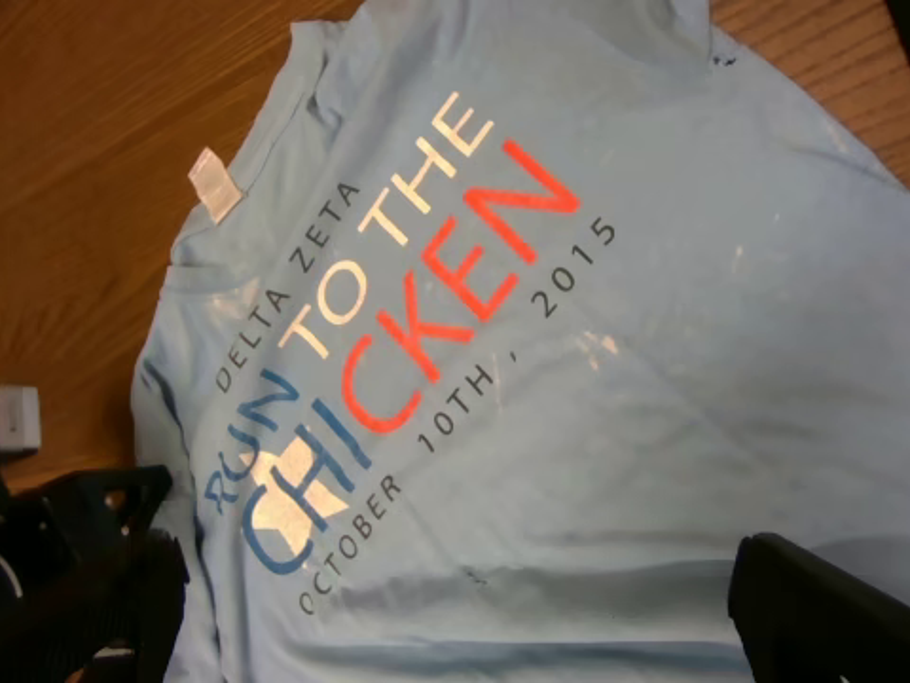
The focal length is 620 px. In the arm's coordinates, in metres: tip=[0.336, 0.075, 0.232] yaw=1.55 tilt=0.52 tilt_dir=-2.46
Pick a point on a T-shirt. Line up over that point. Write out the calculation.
T-shirt: at (579, 331)
Spot straight below the gripper: (618, 388)
Error right in the picture: about -0.022 m
Error up in the picture: about 0.030 m
Picture right, in the arm's axes = (cos(yaw), sin(yaw)) = (cos(1.55), sin(1.55)) = (0.021, 1.000)
Picture up, in the arm's axes = (-sin(yaw), cos(yaw)) = (-1.000, 0.021)
Move = error right * picture right + error up * picture up = -0.022 * (0.021, 1.000) + 0.030 * (-1.000, 0.021) = (-0.030, -0.021) m
New position = tip + move = (0.336, 0.075) + (-0.030, -0.021) = (0.306, 0.054) m
Distance to move = sqrt((-0.030)^2 + (-0.021)^2) = 0.037 m
Lined up before moving (within 0.02 m)? 0.037 >= 0.02, so no
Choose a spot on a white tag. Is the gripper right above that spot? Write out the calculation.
White tag: at (217, 188)
Spot straight below the gripper: (618, 388)
Error right in the picture: about -0.266 m
Error up in the picture: about 0.122 m
Picture right, in the arm's axes = (cos(yaw), sin(yaw)) = (cos(1.55), sin(1.55)) = (0.021, 1.000)
Picture up, in the arm's axes = (-sin(yaw), cos(yaw)) = (-1.000, 0.021)
Move = error right * picture right + error up * picture up = -0.266 * (0.021, 1.000) + 0.122 * (-1.000, 0.021) = (-0.128, -0.263) m
New position = tip + move = (0.336, 0.075) + (-0.128, -0.263) = (0.208, -0.188) m
Distance to move = sqrt((-0.128)^2 + (-0.263)^2) = 0.292 m
Lined up (within 0.02 m)? 0.292 >= 0.02, so no
